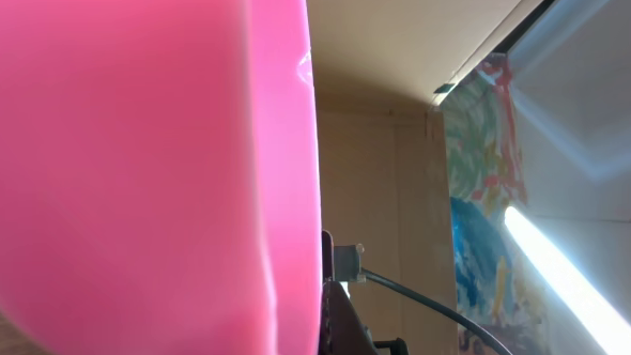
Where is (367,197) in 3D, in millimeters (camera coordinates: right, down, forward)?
(128, 49, 856)

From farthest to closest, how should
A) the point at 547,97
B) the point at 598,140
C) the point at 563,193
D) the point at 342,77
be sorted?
the point at 547,97 > the point at 563,193 > the point at 598,140 > the point at 342,77

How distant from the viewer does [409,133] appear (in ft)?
2.97

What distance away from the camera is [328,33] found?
623 mm

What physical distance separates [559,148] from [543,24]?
982mm

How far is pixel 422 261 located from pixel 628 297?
205.0 centimetres

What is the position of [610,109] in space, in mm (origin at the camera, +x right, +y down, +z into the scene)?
(1918, -442, 2198)

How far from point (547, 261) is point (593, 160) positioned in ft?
3.16

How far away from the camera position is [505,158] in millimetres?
2685

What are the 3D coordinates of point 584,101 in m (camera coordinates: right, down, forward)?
(1.890, -0.537, 2.377)

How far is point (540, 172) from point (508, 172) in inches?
8.79

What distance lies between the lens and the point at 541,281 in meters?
2.24

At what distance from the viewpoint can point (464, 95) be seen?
9.171ft

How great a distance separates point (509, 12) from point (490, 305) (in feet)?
7.67

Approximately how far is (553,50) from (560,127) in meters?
0.59

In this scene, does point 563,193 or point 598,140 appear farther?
point 563,193

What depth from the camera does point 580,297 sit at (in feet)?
4.96

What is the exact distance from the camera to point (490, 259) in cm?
248.4

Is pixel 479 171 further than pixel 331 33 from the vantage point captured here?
Yes

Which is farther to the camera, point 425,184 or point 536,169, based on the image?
point 536,169

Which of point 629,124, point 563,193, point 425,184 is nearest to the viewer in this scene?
point 425,184

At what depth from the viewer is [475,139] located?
2.71 meters

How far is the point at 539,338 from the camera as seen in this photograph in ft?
6.96
